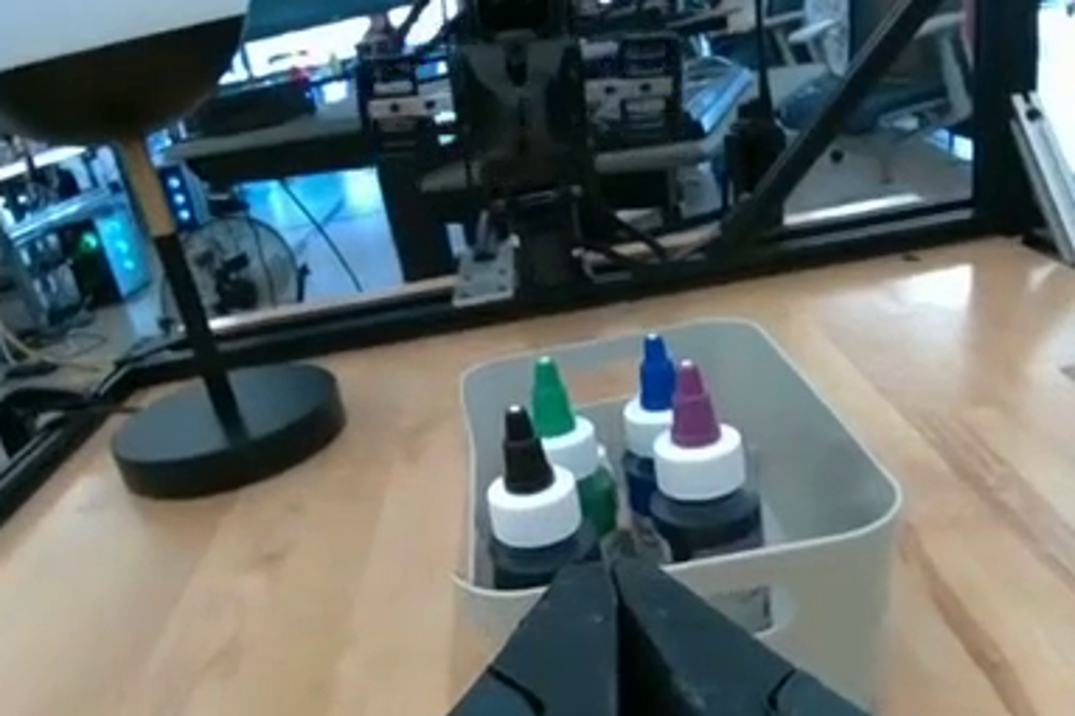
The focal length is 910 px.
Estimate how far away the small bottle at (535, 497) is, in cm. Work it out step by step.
Real span ~ 2.7 cm
Endpoints: (486, 500), (576, 495)
Apparent span = sqrt((576 - 486)**2 + (500 - 495)**2) = 90 px
Distance = focal length * real span / apparent span = 910 * 2.7 / 90 = 27.3 cm
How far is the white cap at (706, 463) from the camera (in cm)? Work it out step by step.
Real span ~ 2.5 cm
Endpoints: (659, 468), (742, 460)
Apparent span = sqrt((742 - 659)**2 + (468 - 460)**2) = 83 px
Distance = focal length * real span / apparent span = 910 * 2.5 / 83 = 27.4 cm
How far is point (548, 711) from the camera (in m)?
0.07
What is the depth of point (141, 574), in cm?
49.0
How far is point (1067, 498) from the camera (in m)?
0.40
